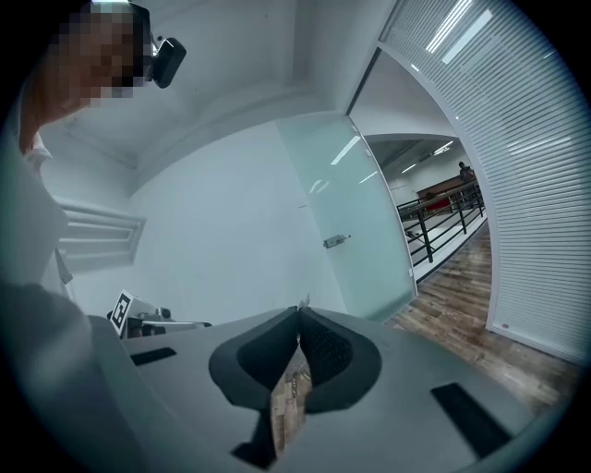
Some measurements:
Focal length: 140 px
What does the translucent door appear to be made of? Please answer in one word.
Glass
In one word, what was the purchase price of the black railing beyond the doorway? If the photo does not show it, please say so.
Unknown
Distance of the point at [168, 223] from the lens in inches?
45.3 in
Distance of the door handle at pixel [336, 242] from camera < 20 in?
No
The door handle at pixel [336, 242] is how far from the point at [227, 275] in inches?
39.2 in
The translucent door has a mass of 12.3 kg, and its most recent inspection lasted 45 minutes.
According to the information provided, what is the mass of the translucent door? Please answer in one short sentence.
The stated mass of the translucent door is 12.3 kg.
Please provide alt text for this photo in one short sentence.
A fisheye view from a gripper shows a white room with an open doorway leading to a railed walkway.
